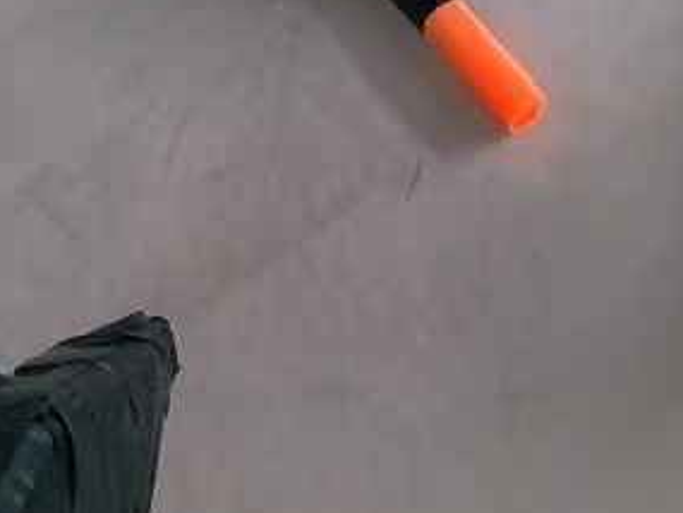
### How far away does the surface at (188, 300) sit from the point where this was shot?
18.2 cm

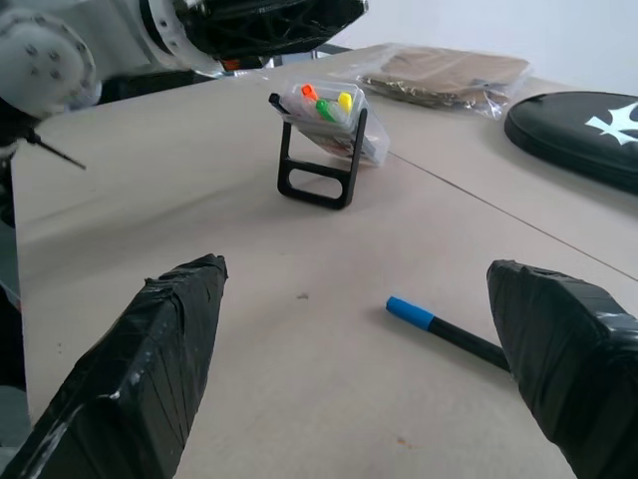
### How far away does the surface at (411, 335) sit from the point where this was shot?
22.9 cm

